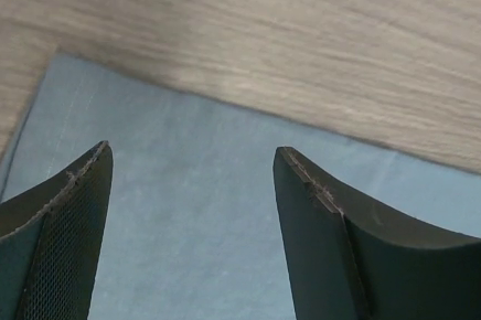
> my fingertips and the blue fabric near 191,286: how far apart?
0.108 meters, roughly.
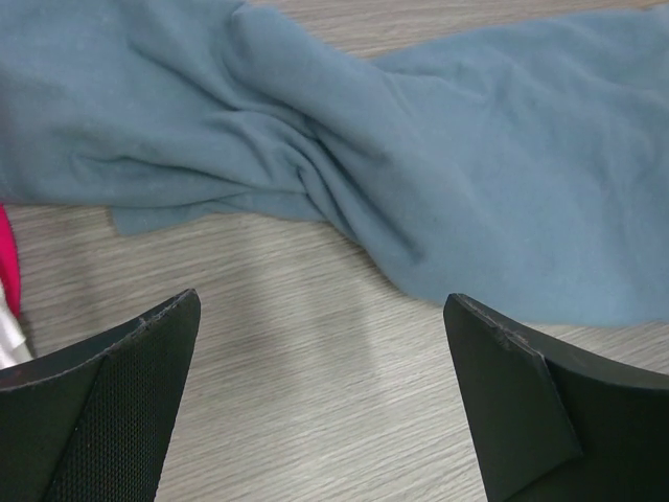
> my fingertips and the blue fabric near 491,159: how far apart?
0.194 meters, roughly.
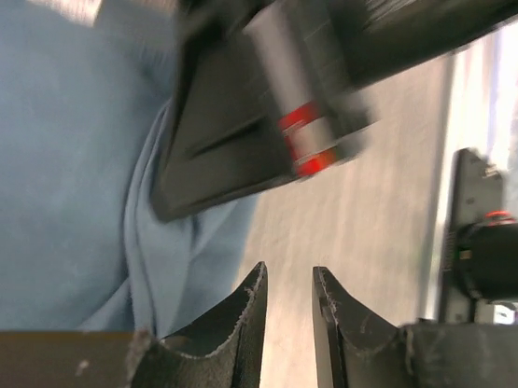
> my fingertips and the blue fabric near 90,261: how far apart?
0.090 meters, roughly.
